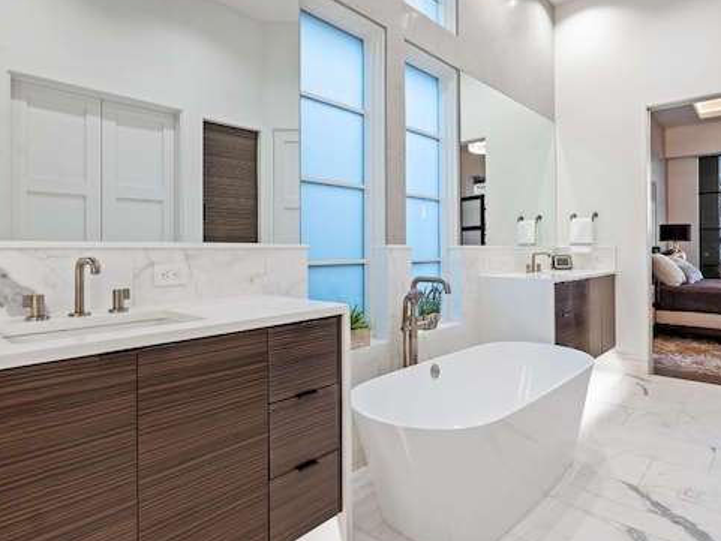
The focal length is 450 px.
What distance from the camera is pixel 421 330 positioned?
8.95ft

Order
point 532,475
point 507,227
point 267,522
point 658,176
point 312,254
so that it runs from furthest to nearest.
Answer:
point 658,176 → point 507,227 → point 312,254 → point 532,475 → point 267,522

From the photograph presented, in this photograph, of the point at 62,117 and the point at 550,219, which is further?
the point at 550,219

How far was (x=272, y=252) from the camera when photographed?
2.00m

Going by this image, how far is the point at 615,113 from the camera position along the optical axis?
3.87 metres

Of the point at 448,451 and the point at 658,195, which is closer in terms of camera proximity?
the point at 448,451

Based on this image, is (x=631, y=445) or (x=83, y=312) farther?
(x=631, y=445)

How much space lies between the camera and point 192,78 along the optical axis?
69.9 inches

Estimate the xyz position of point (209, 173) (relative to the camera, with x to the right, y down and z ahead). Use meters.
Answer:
(-0.59, -0.39, 1.82)

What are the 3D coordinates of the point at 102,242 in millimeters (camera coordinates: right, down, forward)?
(-842, -97, 1554)

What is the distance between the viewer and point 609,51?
391 cm

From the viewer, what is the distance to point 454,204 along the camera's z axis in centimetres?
313

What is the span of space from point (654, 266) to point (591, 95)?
8.01 feet

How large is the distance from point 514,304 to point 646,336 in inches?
64.0

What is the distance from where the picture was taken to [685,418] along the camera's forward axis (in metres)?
2.81

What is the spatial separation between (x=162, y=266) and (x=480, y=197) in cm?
243

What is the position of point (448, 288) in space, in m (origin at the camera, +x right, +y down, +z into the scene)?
(0.46, 0.09, 2.31)

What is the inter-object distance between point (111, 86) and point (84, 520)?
1299mm

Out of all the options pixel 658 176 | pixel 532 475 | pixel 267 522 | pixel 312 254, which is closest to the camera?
pixel 267 522

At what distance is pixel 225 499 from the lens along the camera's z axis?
126 cm

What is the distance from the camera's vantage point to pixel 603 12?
3949 millimetres

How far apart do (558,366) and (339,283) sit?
1.34 meters

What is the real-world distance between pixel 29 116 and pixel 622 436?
3145mm
